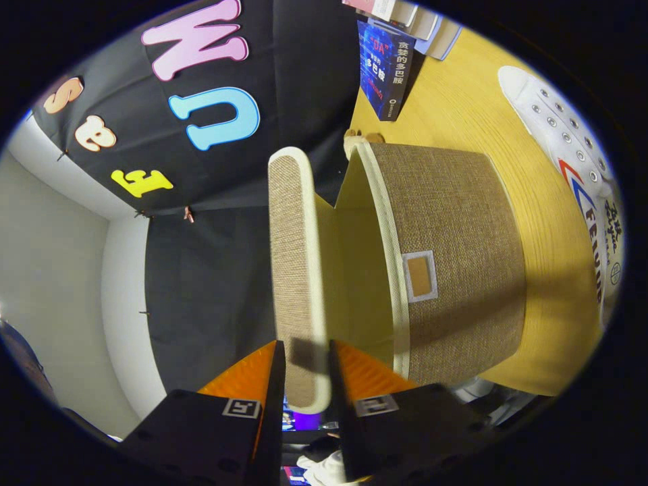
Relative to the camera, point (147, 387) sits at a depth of 886mm.
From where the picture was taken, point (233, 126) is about 693mm away.
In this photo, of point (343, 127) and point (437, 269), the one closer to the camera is point (437, 269).
